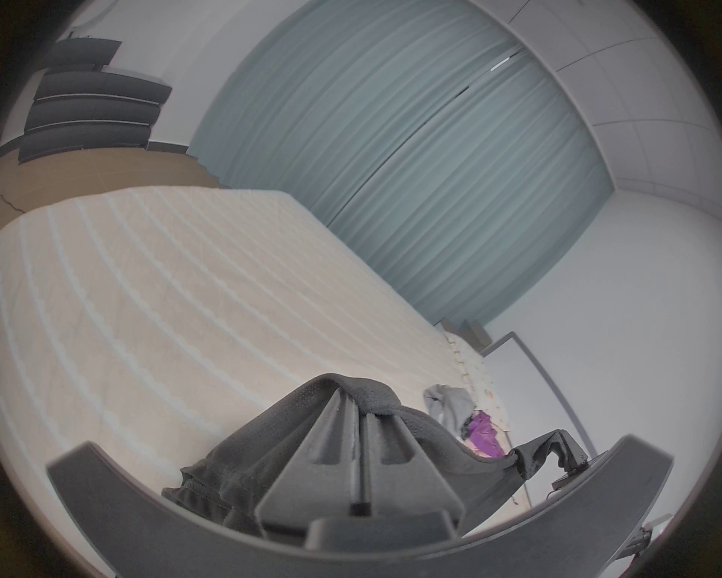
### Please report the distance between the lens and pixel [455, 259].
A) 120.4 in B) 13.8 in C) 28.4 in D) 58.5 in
D

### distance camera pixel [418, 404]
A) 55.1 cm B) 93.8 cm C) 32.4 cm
A

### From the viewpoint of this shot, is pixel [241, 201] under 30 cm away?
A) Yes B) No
B

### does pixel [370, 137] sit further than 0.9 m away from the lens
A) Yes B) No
A

